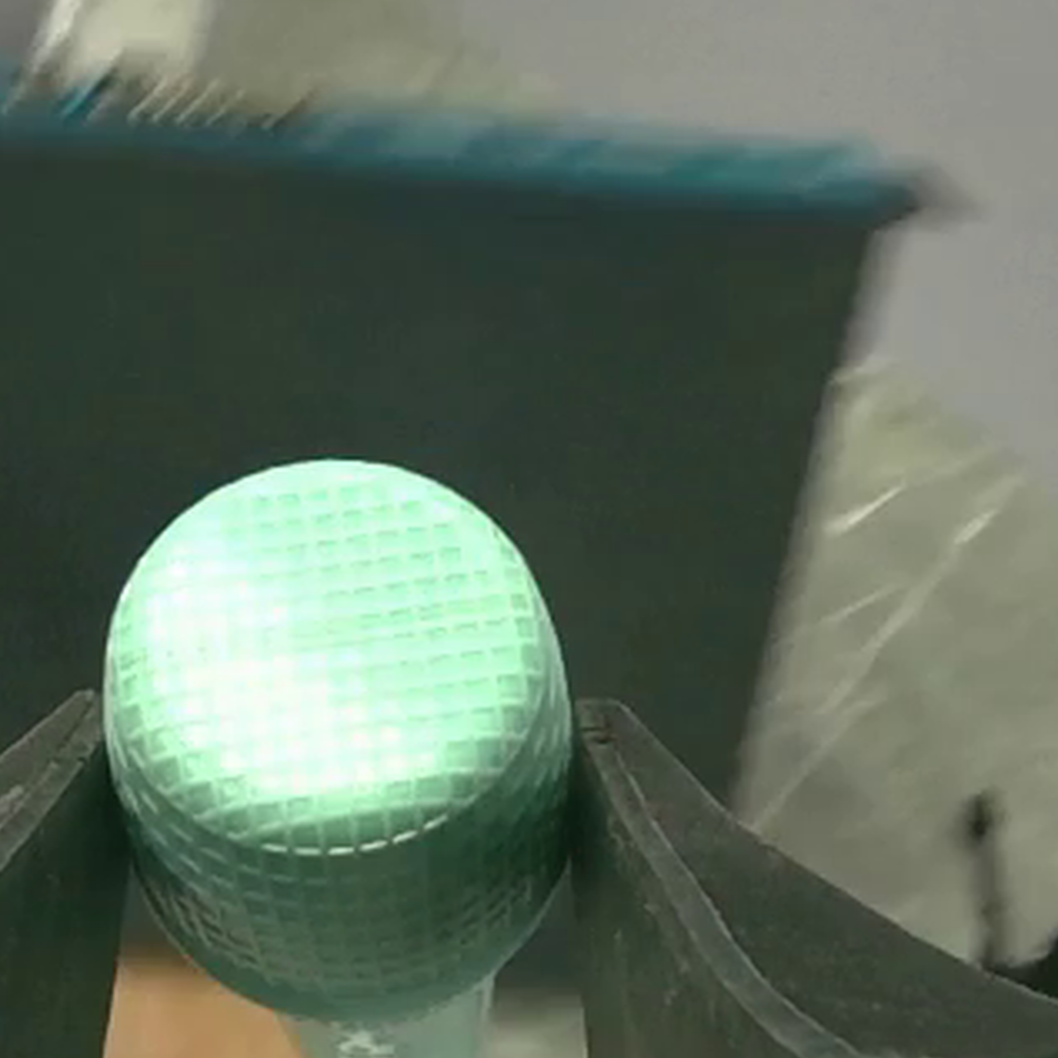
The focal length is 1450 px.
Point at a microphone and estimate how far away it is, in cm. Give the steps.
Location: (335, 672)
Endpoints: (139, 865), (569, 757)
Span in the image = sqrt((569 - 139)**2 + (865 - 757)**2) = 443 px
True span ~ 3.9 cm
Distance = focal length * true span / span in the image = 1450 * 3.9 / 443 = 12.8 cm
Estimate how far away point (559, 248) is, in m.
0.376
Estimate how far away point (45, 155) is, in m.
0.368
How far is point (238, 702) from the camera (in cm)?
12.1
